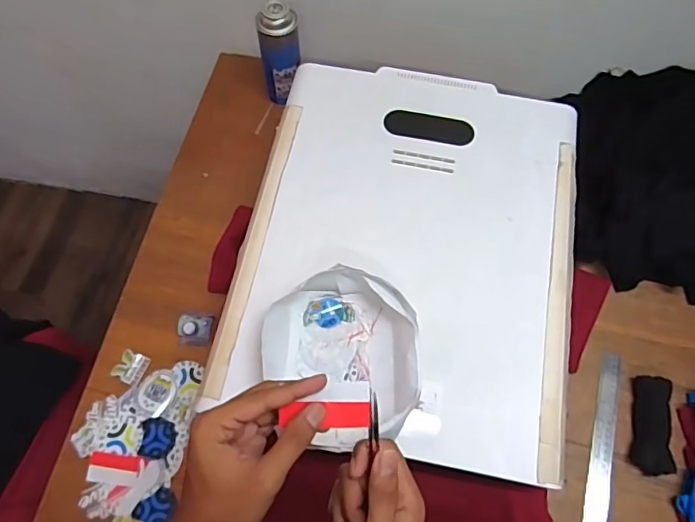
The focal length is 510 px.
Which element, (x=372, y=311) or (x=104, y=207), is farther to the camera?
(x=104, y=207)

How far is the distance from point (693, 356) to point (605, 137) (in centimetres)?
35.1

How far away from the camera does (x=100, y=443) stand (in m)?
0.676

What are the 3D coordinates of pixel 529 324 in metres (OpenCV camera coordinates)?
(0.212, 0.073, 0.594)

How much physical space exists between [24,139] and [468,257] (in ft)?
5.394

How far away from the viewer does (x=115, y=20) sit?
1.636 m

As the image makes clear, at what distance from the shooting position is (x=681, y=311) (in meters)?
0.778

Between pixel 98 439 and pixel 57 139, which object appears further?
pixel 57 139

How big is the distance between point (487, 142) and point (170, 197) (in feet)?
1.650

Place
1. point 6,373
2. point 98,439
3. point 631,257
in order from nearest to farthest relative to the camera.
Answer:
point 98,439
point 631,257
point 6,373

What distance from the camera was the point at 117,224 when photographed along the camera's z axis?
5.720ft

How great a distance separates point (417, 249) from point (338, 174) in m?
0.144

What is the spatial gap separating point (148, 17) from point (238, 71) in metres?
0.958

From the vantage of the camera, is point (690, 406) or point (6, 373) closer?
point (690, 406)

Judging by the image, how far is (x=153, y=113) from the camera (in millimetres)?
1754

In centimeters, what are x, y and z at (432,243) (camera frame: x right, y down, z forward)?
(10.6, -2.2, 64.1)

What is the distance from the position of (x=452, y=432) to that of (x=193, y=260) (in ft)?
1.520

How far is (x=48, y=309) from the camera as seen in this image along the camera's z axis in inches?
62.63

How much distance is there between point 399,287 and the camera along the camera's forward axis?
623mm

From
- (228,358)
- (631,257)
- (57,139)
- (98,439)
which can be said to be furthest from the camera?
(57,139)

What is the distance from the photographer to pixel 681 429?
27.44 inches

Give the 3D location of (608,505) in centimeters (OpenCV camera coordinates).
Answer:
(33.9, 31.8, 66.6)

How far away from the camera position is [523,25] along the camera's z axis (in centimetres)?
97.6
